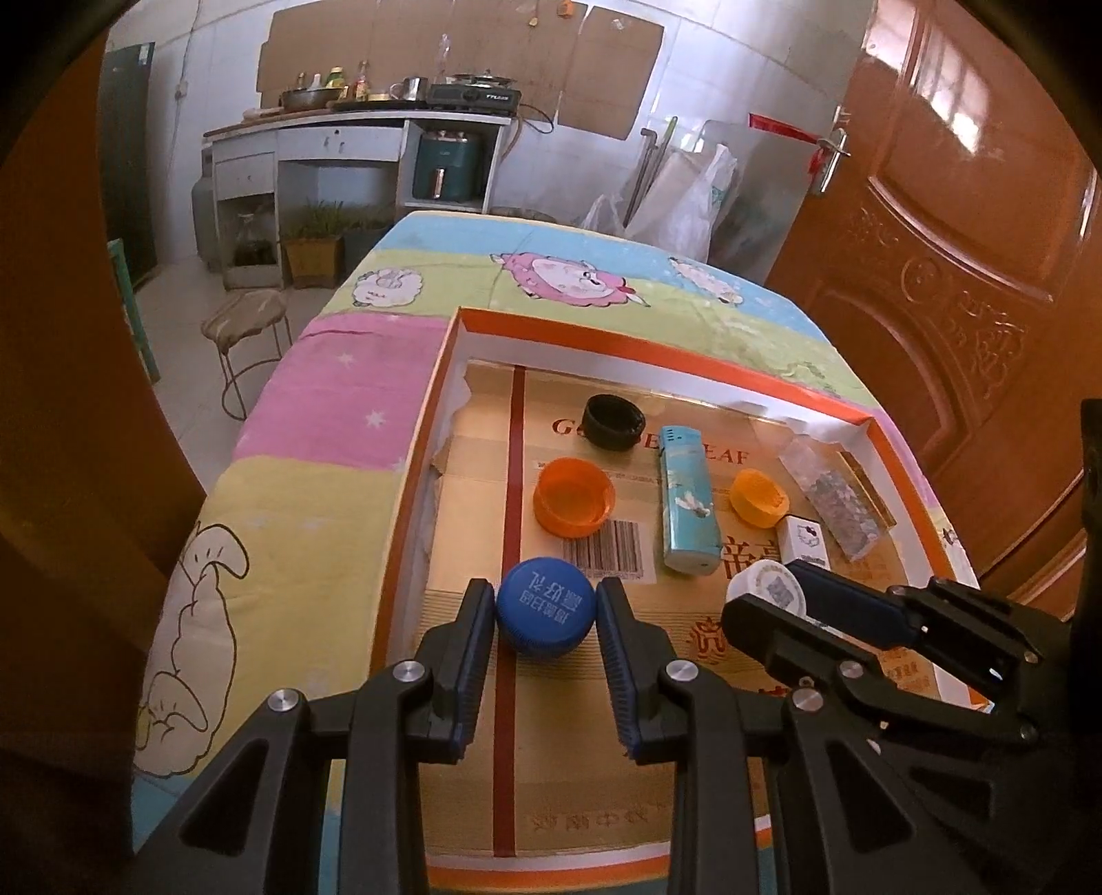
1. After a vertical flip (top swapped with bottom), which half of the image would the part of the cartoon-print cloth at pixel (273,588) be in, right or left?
Left.
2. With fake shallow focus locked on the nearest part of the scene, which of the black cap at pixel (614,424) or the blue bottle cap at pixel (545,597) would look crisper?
The blue bottle cap.
